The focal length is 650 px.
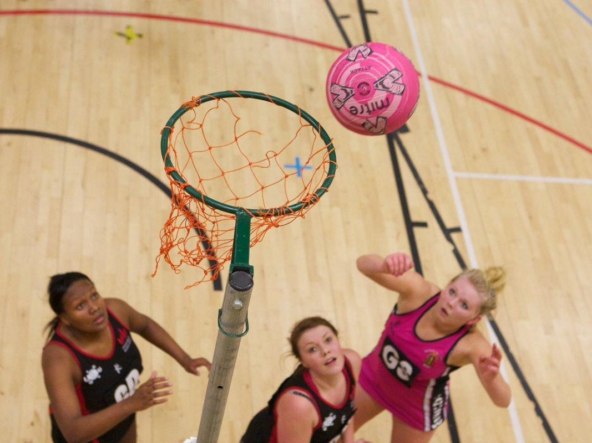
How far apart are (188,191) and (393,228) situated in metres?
3.04

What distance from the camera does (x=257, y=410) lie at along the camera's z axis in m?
4.22

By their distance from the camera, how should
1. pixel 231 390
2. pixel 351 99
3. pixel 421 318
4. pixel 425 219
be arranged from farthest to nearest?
pixel 425 219 > pixel 231 390 > pixel 421 318 > pixel 351 99

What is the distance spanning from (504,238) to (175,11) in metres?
3.76

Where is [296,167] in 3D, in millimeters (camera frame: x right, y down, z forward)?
(0, -447, 5395)

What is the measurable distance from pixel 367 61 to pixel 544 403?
114 inches

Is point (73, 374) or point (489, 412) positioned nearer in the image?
point (73, 374)

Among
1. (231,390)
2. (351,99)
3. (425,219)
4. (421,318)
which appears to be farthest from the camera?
(425,219)

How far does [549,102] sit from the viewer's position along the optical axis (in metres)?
6.33

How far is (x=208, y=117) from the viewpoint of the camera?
5610 mm

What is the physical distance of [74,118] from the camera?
5.38 metres

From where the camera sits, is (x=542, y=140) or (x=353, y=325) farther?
(x=542, y=140)

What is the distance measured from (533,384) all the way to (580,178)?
6.95 ft

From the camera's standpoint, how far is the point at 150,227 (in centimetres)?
492

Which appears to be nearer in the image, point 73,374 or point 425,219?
point 73,374

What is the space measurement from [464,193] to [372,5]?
2.55 m

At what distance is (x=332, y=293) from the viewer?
4827 millimetres

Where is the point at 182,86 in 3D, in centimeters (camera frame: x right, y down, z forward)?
(-101, -119, 576)

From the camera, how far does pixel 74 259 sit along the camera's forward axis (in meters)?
4.66

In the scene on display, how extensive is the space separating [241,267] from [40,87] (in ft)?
13.8

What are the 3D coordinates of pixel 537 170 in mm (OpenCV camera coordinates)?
(2134, -448, 5783)

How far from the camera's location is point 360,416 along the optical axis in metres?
3.82

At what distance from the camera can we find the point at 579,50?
6.89 meters
